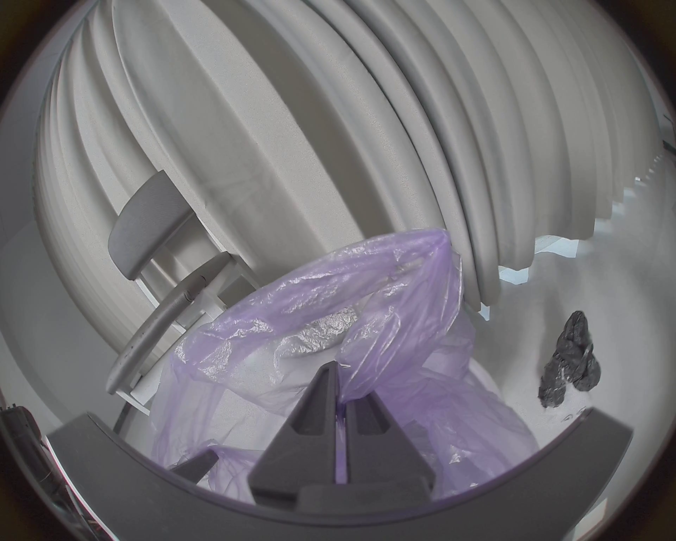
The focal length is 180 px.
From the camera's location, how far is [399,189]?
0.919ft

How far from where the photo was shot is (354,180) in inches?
11.76

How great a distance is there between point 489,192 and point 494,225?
0.391ft

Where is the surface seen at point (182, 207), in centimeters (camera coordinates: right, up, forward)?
(-47.5, 19.7, 43.3)

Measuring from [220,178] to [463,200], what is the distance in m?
0.449

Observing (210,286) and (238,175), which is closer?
(210,286)

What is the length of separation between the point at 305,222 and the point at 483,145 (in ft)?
1.414

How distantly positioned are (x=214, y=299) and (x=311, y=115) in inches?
13.02

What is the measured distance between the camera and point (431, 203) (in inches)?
10.93

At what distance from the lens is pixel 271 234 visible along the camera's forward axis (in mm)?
365

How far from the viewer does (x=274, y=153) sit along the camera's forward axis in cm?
29.1

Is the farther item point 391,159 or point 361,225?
point 361,225

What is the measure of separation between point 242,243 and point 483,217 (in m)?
0.465

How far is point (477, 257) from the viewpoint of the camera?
0.317m

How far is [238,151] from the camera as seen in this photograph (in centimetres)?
29.2

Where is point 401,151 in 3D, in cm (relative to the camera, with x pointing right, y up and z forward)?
(9.7, 18.2, 23.6)

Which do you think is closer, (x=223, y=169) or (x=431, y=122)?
(x=431, y=122)

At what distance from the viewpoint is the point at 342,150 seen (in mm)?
278

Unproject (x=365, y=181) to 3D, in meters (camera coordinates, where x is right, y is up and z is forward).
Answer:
(0.053, 0.167, 0.315)

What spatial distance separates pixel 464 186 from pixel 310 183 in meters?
0.262

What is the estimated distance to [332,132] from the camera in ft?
0.857
